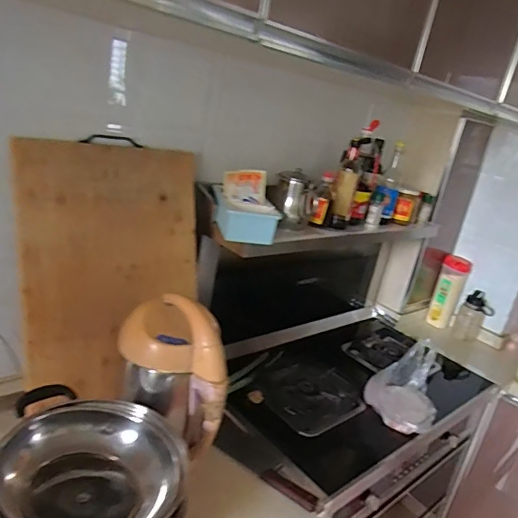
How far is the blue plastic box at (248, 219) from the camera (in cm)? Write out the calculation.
Opposite edges: (212, 189), (281, 216)
Physical size ≈ 16.8 cm
Apparent size = √((281 - 212)² + (216 - 189)²) = 74 px
Focal length ≈ 460 px
Distance = focal length × physical size / apparent size = 460 × 16.8 / 74 = 104.4 cm
